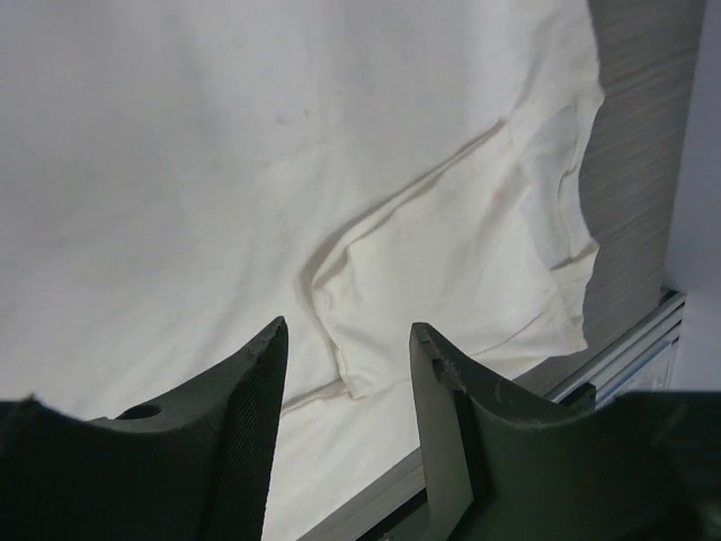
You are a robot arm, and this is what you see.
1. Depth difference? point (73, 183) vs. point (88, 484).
141 mm.
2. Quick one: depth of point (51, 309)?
192 mm.
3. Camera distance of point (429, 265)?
309 mm.
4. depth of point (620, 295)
489 mm.
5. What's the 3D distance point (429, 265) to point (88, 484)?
278 mm.
